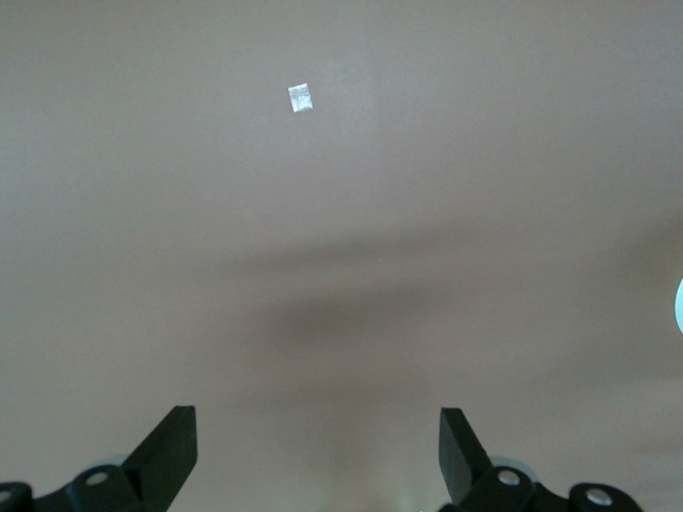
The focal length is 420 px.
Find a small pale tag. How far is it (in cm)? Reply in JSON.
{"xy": [301, 98], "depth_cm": 49.7}
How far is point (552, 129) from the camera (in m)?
0.51
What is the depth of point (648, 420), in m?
0.61
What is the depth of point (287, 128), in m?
0.51
